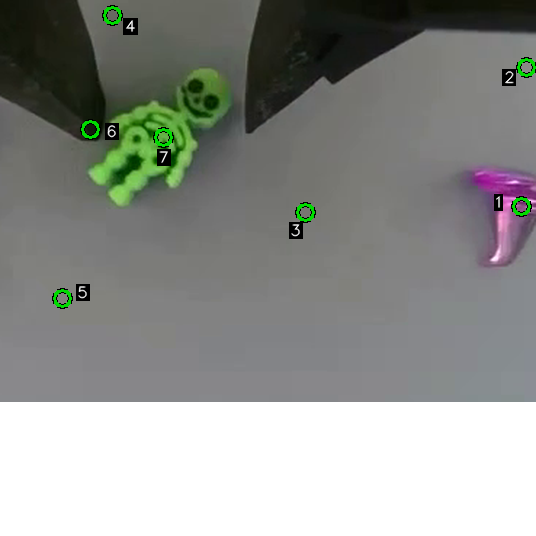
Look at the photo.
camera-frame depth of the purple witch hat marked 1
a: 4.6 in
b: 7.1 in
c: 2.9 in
a
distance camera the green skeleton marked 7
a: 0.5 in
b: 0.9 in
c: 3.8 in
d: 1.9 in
c
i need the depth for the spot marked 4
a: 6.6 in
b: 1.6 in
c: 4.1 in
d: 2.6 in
c
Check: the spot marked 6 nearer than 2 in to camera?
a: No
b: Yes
a
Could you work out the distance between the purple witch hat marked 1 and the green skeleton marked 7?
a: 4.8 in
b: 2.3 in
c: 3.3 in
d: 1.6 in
c
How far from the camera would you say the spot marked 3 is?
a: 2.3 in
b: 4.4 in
b
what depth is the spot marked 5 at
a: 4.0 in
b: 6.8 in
a
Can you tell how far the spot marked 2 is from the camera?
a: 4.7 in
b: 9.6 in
a
